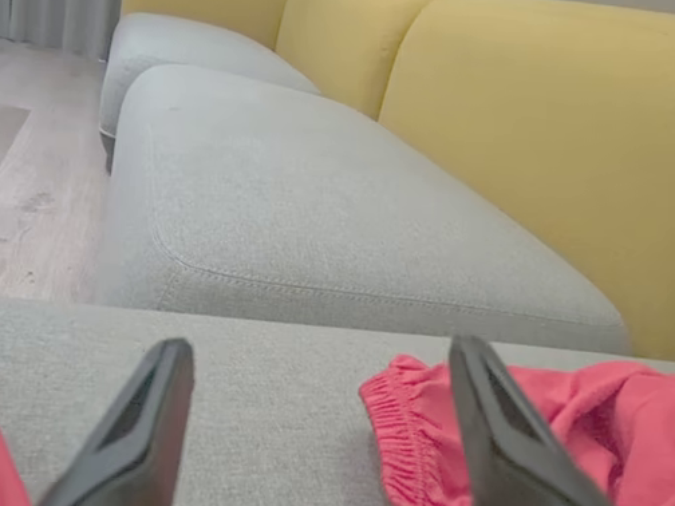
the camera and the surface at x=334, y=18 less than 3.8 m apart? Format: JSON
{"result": true}
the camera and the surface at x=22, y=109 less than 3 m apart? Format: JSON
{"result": true}
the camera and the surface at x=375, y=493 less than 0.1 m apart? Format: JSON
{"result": false}
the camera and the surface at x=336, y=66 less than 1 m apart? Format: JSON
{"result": false}
